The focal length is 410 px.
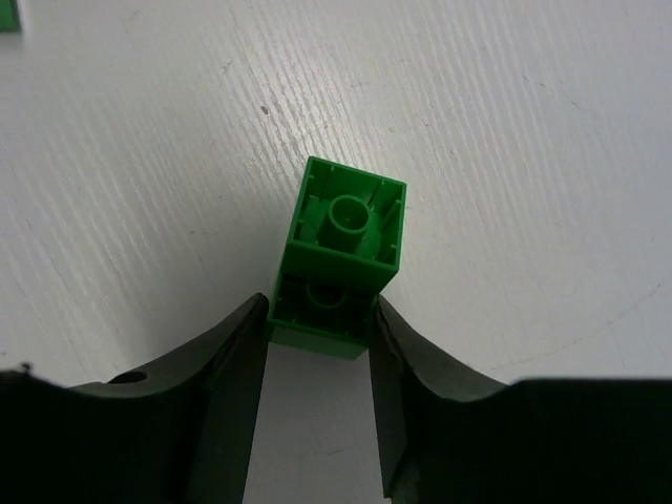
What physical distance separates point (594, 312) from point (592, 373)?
0.085 ft

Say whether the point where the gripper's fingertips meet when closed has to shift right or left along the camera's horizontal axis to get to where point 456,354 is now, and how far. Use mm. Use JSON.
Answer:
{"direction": "right", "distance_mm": 53}

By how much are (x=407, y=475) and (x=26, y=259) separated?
143 millimetres

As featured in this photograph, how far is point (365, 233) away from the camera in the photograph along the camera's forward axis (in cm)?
13.0

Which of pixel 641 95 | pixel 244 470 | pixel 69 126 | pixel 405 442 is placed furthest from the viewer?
pixel 641 95

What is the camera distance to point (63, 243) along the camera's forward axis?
0.463ft

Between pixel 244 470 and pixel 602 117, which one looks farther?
pixel 602 117

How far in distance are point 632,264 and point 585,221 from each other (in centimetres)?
2.8

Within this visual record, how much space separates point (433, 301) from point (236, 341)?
85 millimetres

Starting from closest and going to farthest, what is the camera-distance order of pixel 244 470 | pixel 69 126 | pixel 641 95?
pixel 244 470 < pixel 69 126 < pixel 641 95

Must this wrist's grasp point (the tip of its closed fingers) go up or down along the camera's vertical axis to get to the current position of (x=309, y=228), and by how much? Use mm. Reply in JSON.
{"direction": "up", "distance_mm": 26}

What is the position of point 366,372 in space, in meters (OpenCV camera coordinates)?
(0.012, 0.044, 0.159)

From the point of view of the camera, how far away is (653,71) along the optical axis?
158mm

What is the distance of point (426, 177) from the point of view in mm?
153

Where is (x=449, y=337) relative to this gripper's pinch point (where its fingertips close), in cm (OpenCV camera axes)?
(5.1, 1.4, 1.1)

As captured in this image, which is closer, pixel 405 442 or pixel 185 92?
pixel 405 442

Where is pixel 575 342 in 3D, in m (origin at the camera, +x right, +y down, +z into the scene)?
(0.098, 0.034, 0.166)

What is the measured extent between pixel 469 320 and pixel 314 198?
7.8cm

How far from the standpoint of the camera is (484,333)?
0.530 feet

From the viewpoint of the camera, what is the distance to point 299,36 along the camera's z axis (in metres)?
0.143

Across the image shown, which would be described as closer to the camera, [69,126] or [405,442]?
[405,442]

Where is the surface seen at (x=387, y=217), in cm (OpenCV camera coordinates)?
(1.6, -1.3, 13.0)

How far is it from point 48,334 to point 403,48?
0.162 m

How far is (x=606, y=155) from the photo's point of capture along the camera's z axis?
0.523ft

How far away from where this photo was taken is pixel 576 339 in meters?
0.166

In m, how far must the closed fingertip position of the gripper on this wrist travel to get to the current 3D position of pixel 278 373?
0.031

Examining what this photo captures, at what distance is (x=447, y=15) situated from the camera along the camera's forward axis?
147 millimetres
